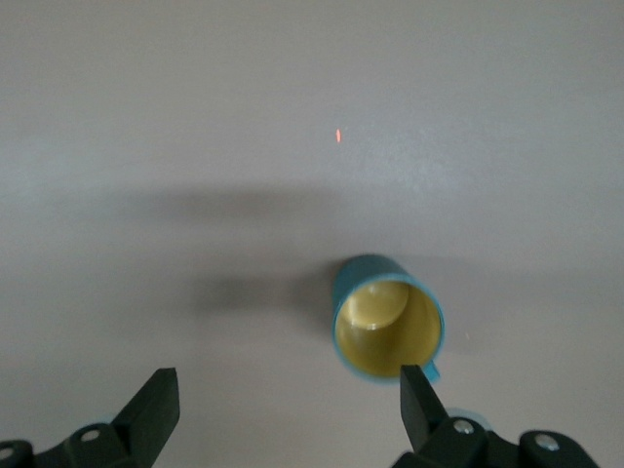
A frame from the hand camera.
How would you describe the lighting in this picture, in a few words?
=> Dim, with soft shadows
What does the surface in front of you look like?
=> It is a plain, smooth, greyish surface with a slight sheen.
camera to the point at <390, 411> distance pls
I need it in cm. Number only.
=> 38.5
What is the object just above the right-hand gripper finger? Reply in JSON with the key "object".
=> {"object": "mug"}
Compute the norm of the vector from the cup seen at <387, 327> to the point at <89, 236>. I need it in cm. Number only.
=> 30.5
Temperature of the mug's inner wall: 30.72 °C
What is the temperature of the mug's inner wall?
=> The mug's inner wall is at 30.72 °C.
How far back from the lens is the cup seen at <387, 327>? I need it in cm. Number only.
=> 36.8
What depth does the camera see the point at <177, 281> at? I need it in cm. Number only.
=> 37.1
